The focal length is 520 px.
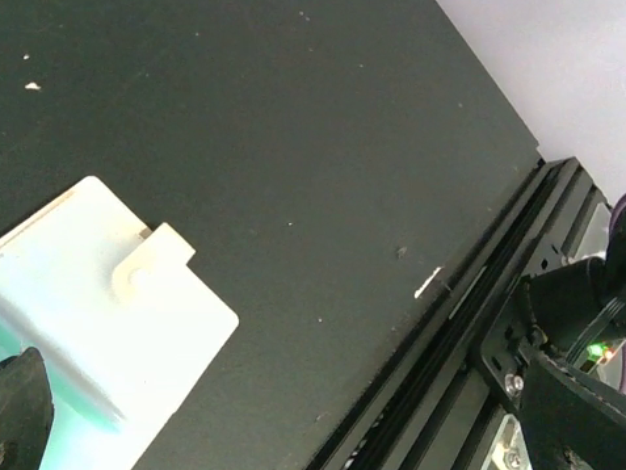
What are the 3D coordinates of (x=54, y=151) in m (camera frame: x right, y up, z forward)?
(-0.125, 0.040, 0.239)

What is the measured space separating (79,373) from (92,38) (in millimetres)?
185

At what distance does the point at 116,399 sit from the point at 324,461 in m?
0.120

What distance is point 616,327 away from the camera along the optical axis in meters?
0.368

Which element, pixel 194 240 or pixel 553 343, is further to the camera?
pixel 553 343

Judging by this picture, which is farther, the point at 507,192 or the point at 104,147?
the point at 507,192

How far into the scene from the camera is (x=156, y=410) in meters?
0.219

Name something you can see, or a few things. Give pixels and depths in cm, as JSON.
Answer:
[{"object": "metal rail", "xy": [480, 322], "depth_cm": 39.1}]

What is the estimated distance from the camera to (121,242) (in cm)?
23.6

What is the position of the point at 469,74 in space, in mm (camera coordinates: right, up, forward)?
(172, 178, 569)

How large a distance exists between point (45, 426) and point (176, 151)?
0.209 meters

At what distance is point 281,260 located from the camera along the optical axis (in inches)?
11.80

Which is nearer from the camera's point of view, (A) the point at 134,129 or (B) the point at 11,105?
(B) the point at 11,105

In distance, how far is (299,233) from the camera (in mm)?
317

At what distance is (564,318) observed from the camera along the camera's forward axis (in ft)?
1.278

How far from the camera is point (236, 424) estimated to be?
0.802 feet

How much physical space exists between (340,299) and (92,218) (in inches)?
6.02

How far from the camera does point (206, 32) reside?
337 mm
